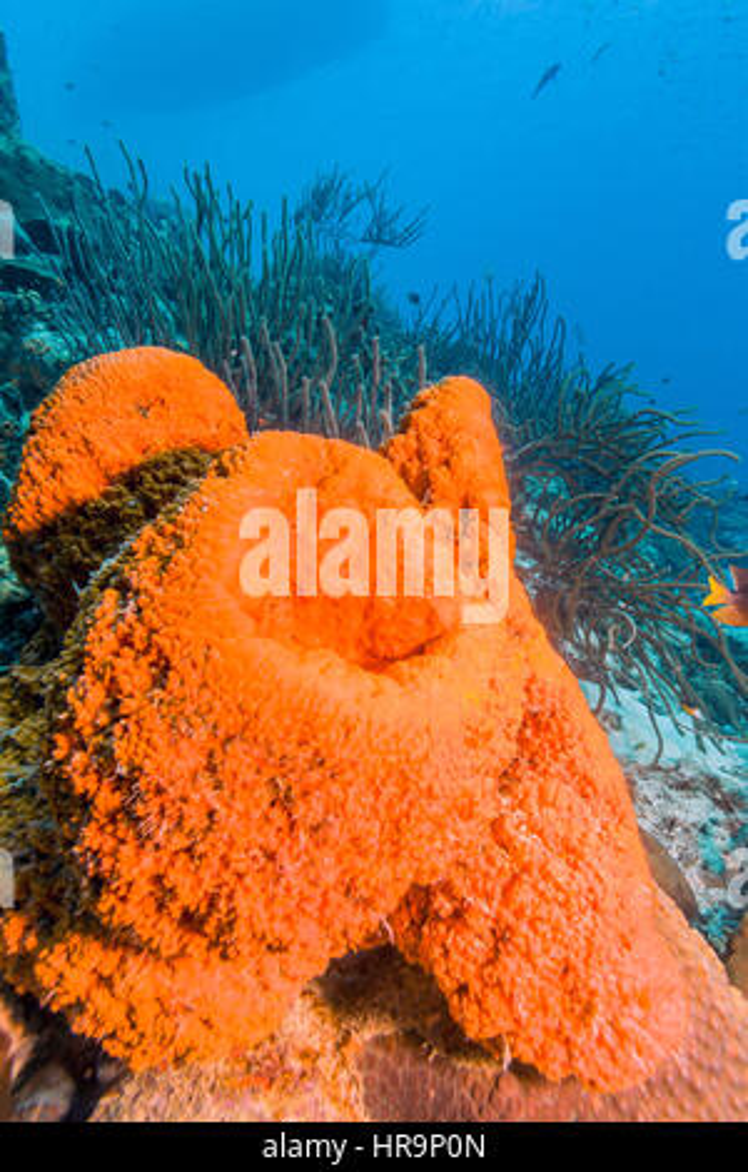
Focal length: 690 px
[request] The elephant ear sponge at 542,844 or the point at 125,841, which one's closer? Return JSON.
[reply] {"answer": "point at 125,841"}
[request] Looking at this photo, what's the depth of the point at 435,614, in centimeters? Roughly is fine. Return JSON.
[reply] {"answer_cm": 52}
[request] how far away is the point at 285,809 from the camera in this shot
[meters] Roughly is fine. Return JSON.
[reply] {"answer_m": 0.45}
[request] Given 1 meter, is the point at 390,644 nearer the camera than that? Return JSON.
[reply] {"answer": true}
